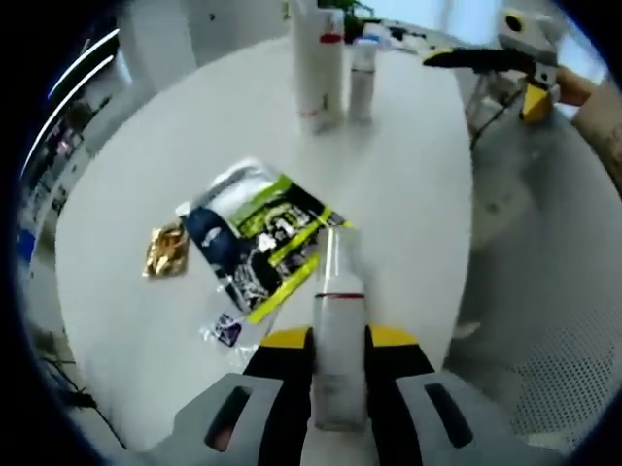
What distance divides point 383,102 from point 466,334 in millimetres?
361

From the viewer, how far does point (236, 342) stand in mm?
134

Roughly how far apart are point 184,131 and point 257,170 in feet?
0.779

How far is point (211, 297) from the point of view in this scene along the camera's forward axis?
15.0cm

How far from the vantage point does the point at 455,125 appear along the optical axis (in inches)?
10.97

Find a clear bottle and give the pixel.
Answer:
(338, 320)

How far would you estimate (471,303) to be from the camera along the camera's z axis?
15.5 centimetres

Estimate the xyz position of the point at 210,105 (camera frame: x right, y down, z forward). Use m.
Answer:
(-0.258, -0.287, 0.317)

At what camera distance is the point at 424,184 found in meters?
0.208

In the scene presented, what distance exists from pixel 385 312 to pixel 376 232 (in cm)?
7.0

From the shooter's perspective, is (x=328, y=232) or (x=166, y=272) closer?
(x=328, y=232)

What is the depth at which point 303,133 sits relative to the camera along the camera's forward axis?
24.5 centimetres

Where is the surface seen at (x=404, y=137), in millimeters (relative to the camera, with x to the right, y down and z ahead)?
(102, -140, 247)

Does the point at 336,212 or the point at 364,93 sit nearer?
the point at 336,212

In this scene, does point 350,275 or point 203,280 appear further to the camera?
point 203,280

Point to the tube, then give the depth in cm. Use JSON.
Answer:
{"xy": [317, 68], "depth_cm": 17.0}

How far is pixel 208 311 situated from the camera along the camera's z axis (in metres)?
0.144

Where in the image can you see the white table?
[126, 194]

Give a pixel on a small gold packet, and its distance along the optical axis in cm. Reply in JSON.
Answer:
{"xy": [165, 250], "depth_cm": 16.7}

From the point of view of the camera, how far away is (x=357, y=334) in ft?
0.318

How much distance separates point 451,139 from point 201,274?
372 millimetres
